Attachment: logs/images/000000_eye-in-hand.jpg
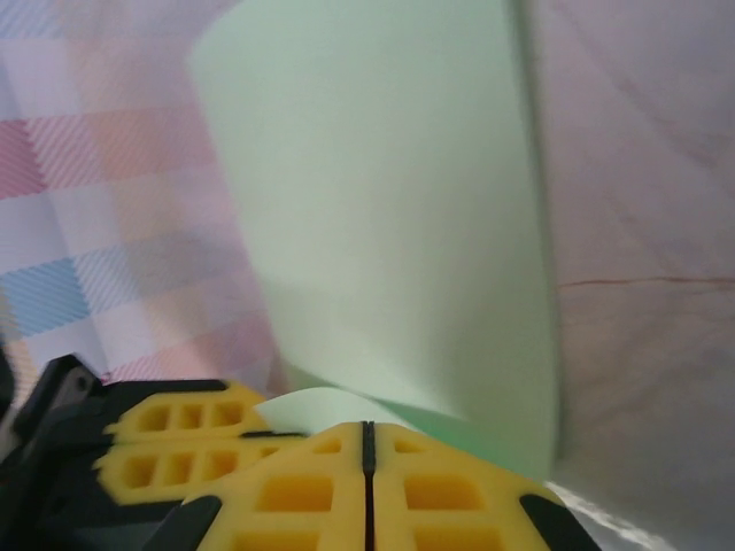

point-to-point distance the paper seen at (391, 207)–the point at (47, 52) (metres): 0.325
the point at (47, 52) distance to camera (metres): 0.297
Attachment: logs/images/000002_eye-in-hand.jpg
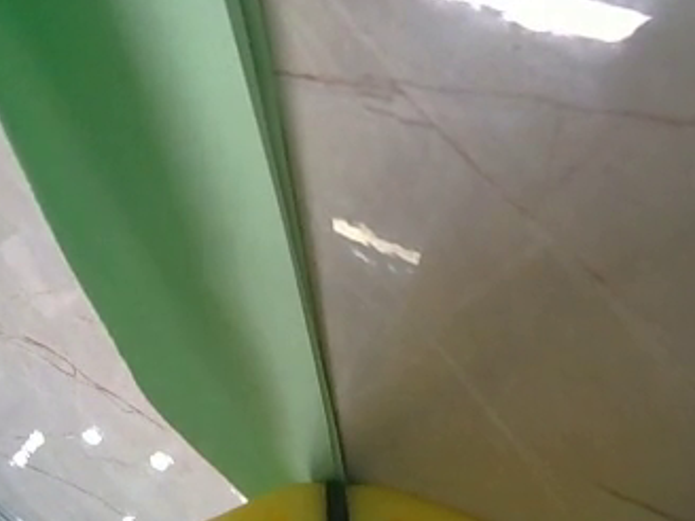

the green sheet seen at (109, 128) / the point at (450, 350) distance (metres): 0.038
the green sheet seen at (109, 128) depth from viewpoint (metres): 0.077
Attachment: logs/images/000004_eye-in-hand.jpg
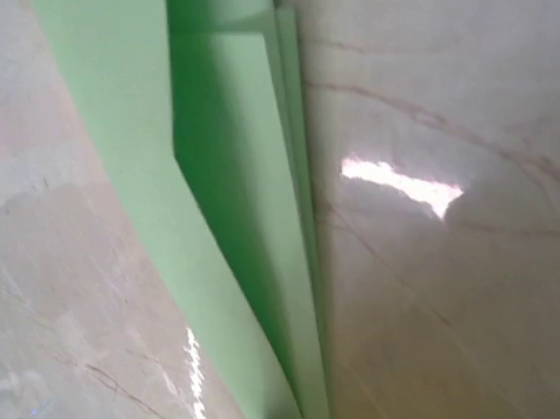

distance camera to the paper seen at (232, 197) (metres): 0.071
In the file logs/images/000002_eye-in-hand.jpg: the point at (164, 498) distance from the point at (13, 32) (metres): 0.082
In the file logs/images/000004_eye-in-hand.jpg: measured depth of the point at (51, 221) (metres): 0.117
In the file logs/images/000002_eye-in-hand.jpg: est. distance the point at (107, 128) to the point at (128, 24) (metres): 0.013
